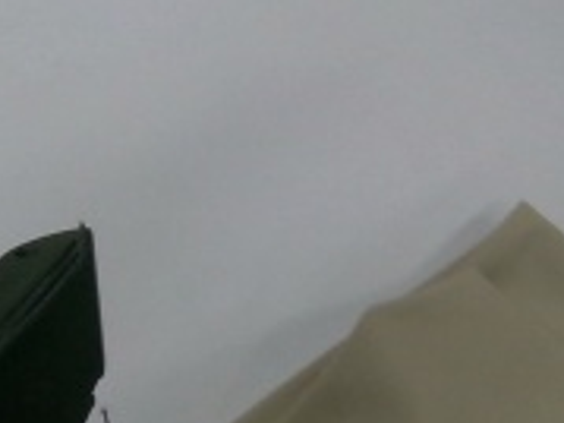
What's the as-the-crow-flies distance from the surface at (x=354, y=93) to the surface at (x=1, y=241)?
0.134 metres.

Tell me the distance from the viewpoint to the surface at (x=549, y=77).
0.263 metres.

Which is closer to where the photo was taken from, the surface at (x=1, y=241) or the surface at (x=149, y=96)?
The surface at (x=1, y=241).

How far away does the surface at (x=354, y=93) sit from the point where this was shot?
0.257 metres.

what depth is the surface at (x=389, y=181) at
0.232 metres.

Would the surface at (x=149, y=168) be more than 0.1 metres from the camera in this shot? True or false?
True.

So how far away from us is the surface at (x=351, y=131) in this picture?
0.246 metres.

